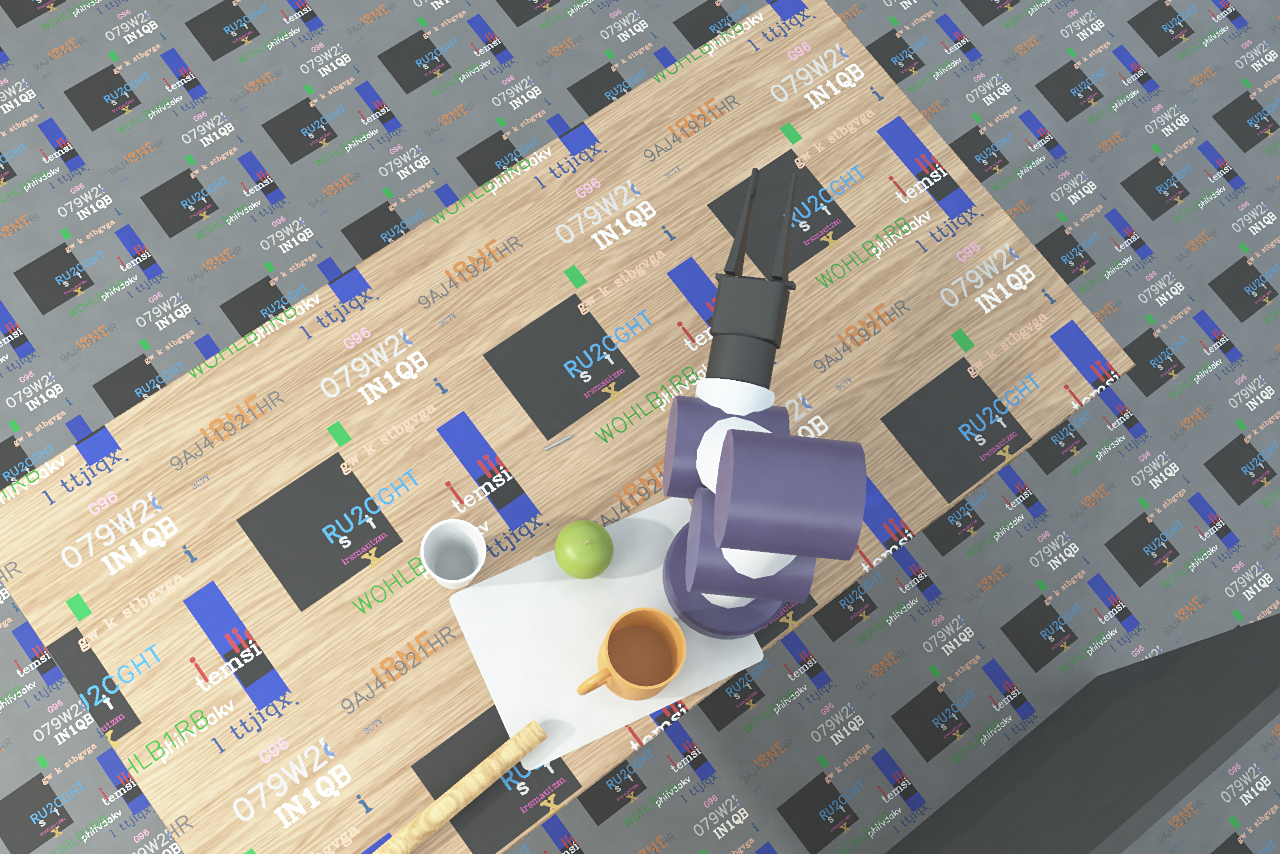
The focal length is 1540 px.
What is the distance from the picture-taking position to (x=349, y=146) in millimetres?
2661

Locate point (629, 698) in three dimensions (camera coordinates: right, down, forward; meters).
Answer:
(-0.011, 0.297, 1.682)

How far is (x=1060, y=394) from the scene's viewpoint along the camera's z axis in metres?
1.852

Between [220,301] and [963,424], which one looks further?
[220,301]

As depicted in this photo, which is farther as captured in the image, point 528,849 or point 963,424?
point 528,849

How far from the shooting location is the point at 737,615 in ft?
5.571

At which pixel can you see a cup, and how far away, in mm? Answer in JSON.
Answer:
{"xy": [453, 552], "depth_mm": 1718}

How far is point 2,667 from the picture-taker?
2354 mm

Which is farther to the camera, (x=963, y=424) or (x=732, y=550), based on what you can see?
(x=963, y=424)

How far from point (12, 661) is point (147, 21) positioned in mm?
1123

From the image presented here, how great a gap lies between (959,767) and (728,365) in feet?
3.664

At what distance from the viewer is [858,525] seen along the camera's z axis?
134.8cm

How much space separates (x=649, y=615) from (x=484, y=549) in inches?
7.48

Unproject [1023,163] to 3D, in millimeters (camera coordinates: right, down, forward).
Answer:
(694, -477, 2787)

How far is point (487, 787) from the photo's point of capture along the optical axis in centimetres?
163.7

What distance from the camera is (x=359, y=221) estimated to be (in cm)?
262.4

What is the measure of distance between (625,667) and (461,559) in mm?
218

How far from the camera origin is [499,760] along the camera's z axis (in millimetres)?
1636
